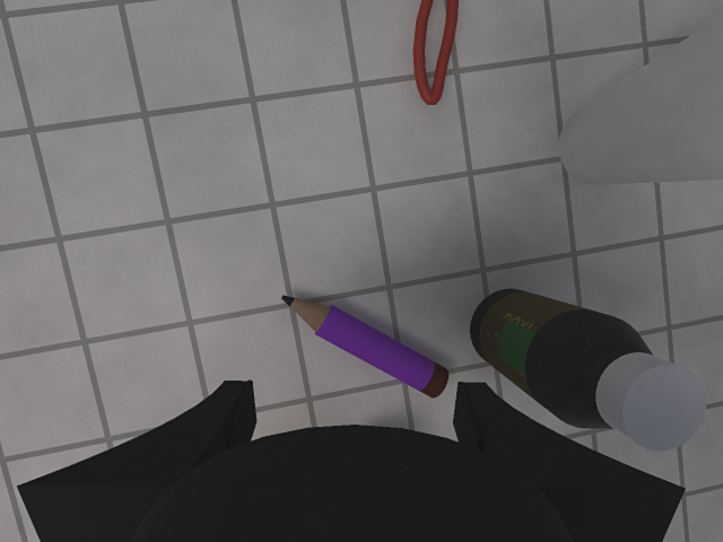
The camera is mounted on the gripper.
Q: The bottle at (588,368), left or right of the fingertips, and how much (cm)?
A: Right 8.6 centimetres
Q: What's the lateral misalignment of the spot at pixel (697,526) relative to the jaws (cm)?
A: Right 22.9 centimetres
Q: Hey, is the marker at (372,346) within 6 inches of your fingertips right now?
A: Yep
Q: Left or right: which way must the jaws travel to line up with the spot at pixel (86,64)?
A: Left
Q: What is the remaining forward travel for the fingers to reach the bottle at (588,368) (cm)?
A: Around 2.7 centimetres
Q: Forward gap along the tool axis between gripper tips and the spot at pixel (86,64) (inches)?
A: Around 5.5 inches
